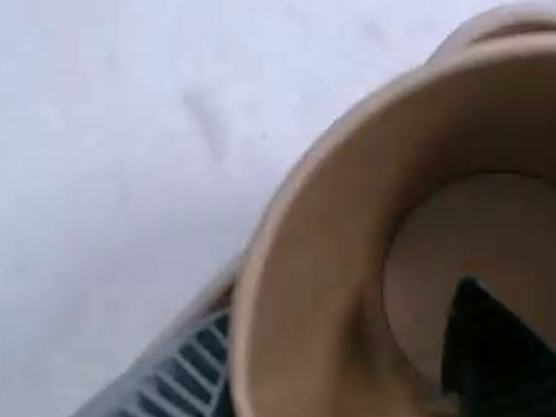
Measured in 3D, the distance from the surface at (x=51, y=47) to the surface at (x=75, y=180) is 49 mm.
Seen from the camera, the surface at (x=102, y=88) lies at a depth of 268 mm.
Subtracting the depth of the surface at (x=109, y=411) from that of the surface at (x=119, y=154) gives 167 mm.
The surface at (x=166, y=312) is at a depth of 267 mm.
